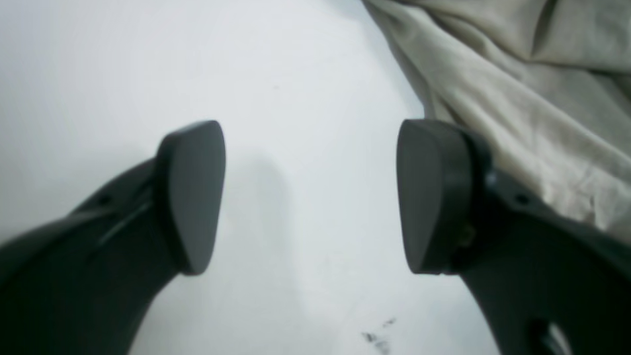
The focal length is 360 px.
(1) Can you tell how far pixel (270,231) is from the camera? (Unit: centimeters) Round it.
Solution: 17 centimeters
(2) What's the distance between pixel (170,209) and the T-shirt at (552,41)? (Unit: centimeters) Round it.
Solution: 24 centimeters
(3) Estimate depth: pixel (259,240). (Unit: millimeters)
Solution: 172 millimeters
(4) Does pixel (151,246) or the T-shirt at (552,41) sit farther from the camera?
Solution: The T-shirt at (552,41)
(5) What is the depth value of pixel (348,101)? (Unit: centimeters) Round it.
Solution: 20 centimeters
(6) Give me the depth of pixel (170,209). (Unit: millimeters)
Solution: 81 millimeters
